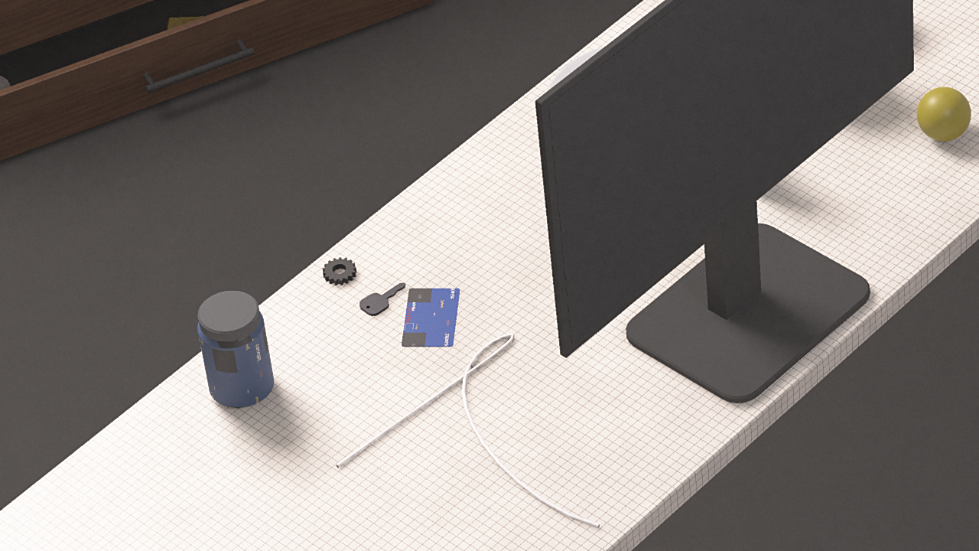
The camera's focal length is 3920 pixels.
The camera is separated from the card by 4.1 m.
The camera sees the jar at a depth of 3.9 m.
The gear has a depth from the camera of 4.1 m.
